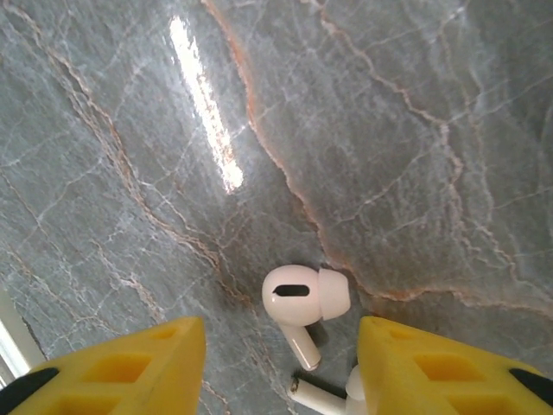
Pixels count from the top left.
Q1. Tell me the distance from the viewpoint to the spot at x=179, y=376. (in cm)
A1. 7.2 cm

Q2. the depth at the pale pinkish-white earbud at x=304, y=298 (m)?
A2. 0.088 m

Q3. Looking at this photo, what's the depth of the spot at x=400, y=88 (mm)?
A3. 74 mm

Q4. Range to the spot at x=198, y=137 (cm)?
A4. 8.8 cm

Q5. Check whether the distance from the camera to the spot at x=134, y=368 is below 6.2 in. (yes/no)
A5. yes

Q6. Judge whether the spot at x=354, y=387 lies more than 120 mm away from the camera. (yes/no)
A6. no

